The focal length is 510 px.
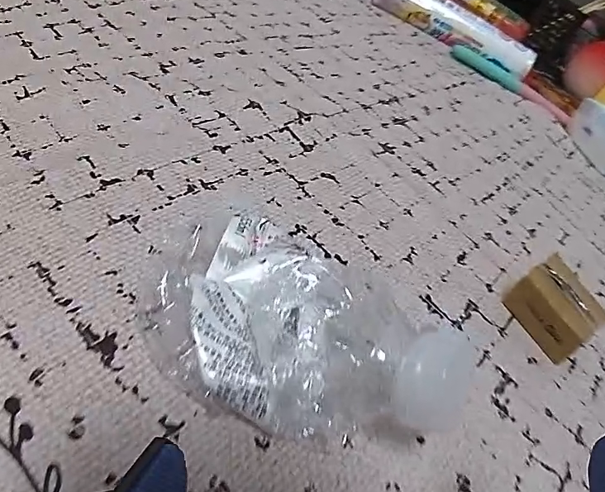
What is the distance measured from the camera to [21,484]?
115 mm

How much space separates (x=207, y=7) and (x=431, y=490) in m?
0.372

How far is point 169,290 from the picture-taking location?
17.8cm

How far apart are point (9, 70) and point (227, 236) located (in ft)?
0.571

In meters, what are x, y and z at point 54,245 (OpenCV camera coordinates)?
(-0.093, -0.002, 0.175)

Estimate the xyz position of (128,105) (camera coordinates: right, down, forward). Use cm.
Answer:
(-9.1, -7.3, 24.6)

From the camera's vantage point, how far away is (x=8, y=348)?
0.141m

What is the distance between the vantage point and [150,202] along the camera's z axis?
0.680ft

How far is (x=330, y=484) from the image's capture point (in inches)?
5.86

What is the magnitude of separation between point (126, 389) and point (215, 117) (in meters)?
0.162

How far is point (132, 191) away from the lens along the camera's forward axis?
0.207m

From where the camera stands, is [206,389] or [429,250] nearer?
[206,389]

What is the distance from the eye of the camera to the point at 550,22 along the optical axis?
0.725m

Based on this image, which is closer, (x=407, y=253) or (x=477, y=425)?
(x=477, y=425)

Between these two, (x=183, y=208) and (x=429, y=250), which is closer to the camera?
(x=183, y=208)

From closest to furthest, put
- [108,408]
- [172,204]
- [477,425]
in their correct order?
[108,408] < [477,425] < [172,204]

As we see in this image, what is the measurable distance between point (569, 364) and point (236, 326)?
0.181 meters

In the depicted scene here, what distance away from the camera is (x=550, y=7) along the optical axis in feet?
2.365

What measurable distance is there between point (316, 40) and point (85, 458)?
362 millimetres

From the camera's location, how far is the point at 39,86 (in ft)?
0.762

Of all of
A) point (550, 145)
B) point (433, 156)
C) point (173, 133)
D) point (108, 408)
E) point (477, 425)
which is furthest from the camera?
point (550, 145)

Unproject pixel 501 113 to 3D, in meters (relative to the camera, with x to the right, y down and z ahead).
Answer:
(0.186, -0.131, 0.450)
